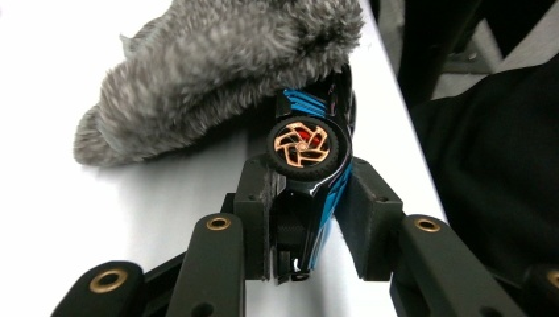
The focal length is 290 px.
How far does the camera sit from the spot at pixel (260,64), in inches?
3.9

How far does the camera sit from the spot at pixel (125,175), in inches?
6.1

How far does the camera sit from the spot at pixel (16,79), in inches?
7.6

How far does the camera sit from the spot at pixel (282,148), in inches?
3.4

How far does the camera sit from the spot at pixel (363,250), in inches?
3.0

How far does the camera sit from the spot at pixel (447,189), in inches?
9.5

